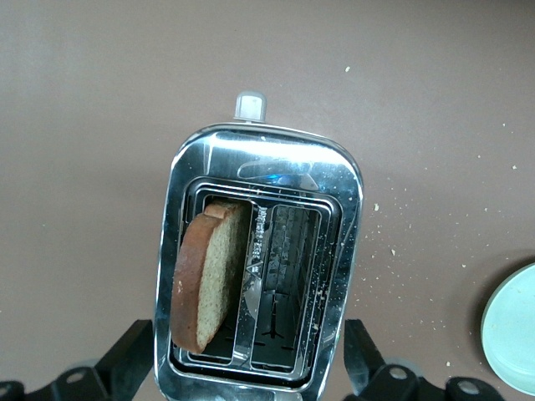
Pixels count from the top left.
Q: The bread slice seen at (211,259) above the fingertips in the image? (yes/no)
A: Yes.
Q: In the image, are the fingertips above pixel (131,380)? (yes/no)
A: Yes.
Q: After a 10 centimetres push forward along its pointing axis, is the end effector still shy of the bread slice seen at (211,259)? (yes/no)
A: No.
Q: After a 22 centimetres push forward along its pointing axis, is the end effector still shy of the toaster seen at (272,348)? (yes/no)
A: No.
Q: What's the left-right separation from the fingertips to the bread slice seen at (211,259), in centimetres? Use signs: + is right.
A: -3
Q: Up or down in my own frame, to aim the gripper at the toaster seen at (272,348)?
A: down
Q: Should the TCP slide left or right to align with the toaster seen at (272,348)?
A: right
